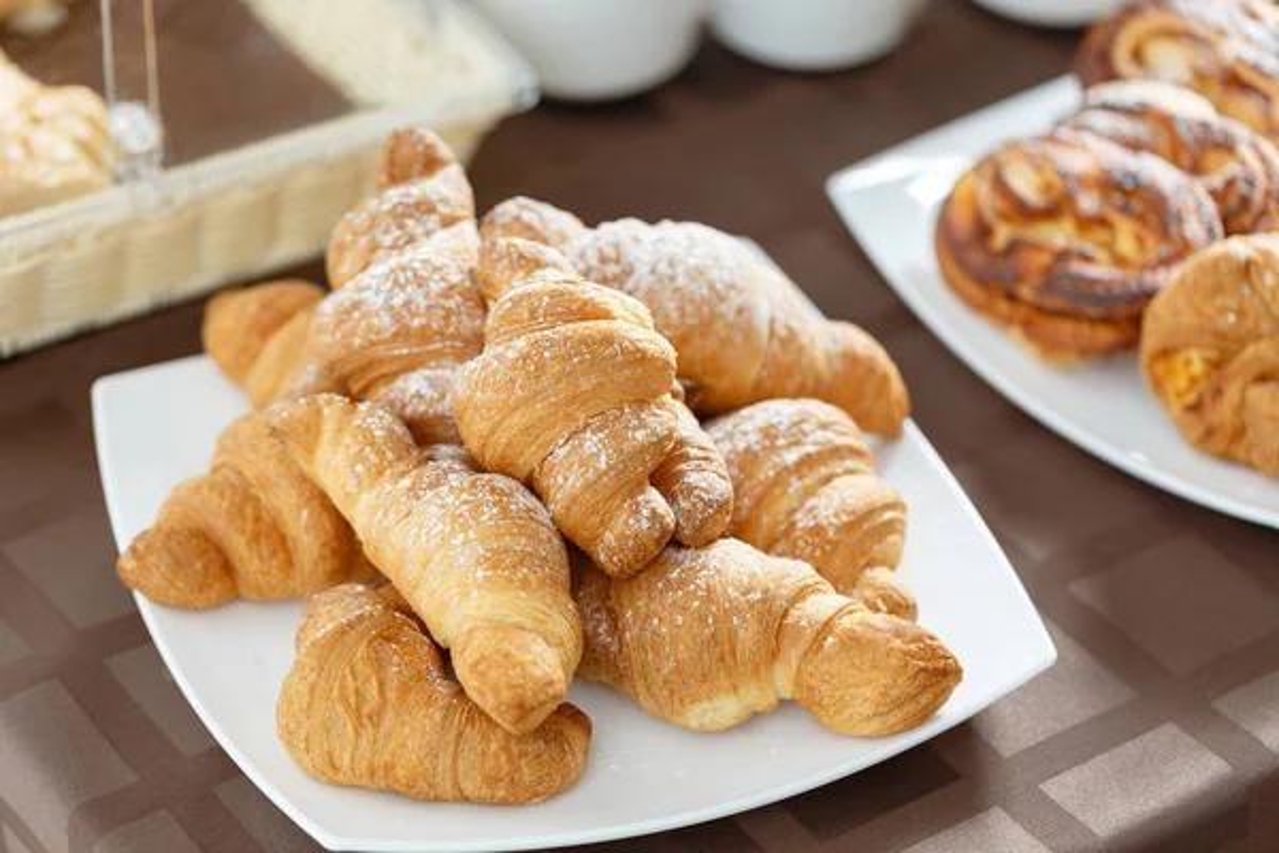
Q1. how long is the thing, the croissant near (x=721, y=314)
Give it in centimeters. Format: JSON
A1. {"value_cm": 14.3}

Q2. In this image, is the cinnamon roll pastry near (x=1071, y=239) narrower than 6.1 cm? Format: JSON
A2. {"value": false}

Q3. Tell me how far into the scene the croissant near (x=721, y=314) sits, measured from the camera. Give it in centimeters. Format: JSON
A3. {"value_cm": 82.9}

Q4. What's the depth of the cinnamon roll pastry near (x=1071, y=239) in this frame in centimeters? Format: JSON
A4. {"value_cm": 94.6}

